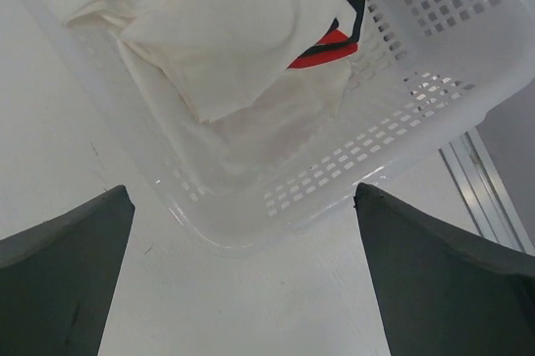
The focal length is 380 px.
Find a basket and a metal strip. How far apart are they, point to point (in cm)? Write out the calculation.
Basket: pixel (456, 37), depth: about 28.8 cm
Metal strip: pixel (465, 155), depth: about 34.7 cm
Offset in the image plane: about 9.9 cm
Depth offset = 34.7 - 28.8 = 5.9 cm
Total distance = sqrt(offset in the image plane^2 + depth offset^2) = sqrt(9.9^2 + 5.9^2) = 11.5 cm
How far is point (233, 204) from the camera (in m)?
0.291
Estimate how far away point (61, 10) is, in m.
0.235
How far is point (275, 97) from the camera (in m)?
0.329
